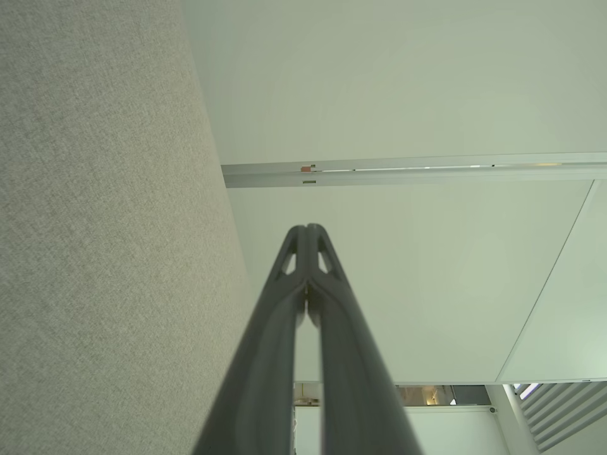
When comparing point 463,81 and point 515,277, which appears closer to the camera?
point 463,81

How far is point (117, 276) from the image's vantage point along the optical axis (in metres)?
0.218

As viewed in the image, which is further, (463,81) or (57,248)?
(463,81)

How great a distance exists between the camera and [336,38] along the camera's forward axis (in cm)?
59.1

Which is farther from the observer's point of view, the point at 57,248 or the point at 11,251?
the point at 57,248

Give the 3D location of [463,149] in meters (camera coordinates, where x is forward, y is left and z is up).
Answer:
(0.686, -0.354, 0.173)

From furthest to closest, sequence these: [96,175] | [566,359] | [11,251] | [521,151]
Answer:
[566,359] → [521,151] → [96,175] → [11,251]

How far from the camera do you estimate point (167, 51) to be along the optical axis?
0.287m

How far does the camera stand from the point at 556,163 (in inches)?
26.78

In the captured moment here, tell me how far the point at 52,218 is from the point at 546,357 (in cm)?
140.8

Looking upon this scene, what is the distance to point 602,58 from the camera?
555mm

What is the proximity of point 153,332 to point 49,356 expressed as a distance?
100 mm

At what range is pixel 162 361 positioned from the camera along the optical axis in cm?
27.6

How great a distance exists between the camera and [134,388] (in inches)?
9.40

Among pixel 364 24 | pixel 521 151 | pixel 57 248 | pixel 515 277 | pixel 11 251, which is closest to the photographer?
pixel 11 251

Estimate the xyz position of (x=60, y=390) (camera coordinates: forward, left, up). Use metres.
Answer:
(0.173, 0.143, -0.097)

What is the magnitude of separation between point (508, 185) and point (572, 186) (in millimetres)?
147

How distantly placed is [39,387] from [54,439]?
0.038 metres

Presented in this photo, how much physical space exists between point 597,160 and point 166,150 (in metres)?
0.867

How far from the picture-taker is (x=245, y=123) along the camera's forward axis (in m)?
0.705

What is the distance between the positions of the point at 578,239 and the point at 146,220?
0.985 m

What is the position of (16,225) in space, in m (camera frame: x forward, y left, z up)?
(0.144, 0.143, 0.001)

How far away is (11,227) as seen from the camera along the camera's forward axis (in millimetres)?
142
